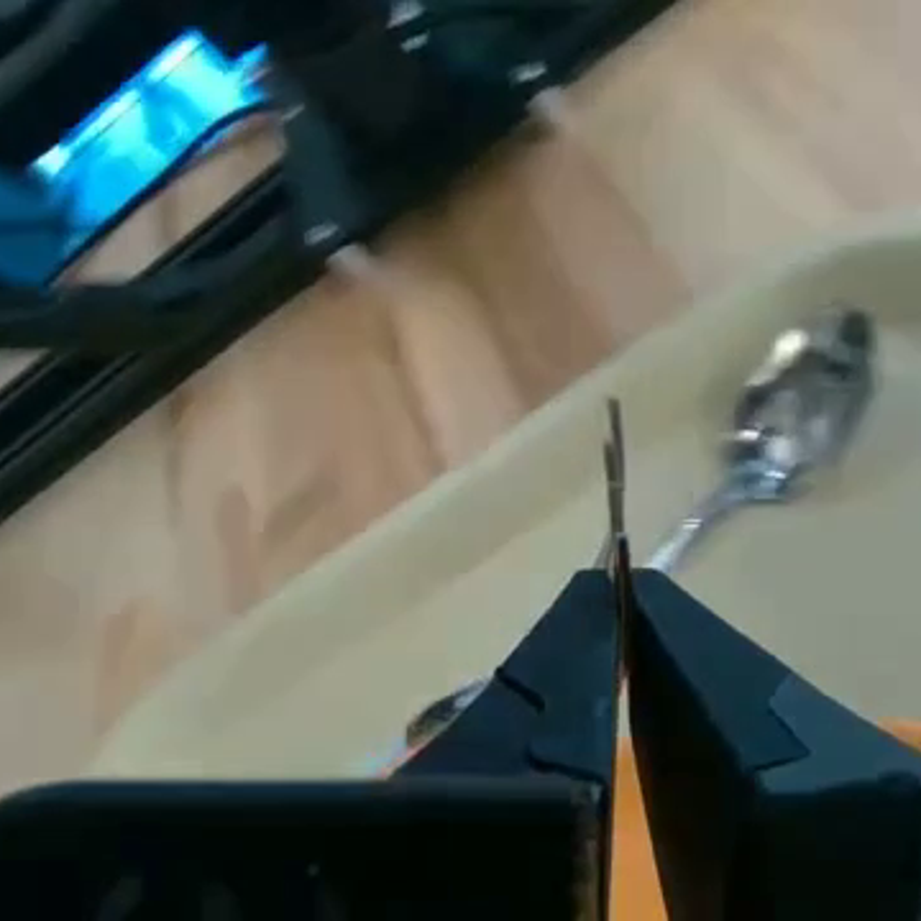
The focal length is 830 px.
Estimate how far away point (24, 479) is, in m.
0.416
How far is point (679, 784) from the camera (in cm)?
7.5
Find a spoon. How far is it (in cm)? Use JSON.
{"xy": [812, 385], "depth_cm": 22.3}
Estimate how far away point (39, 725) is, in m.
0.338
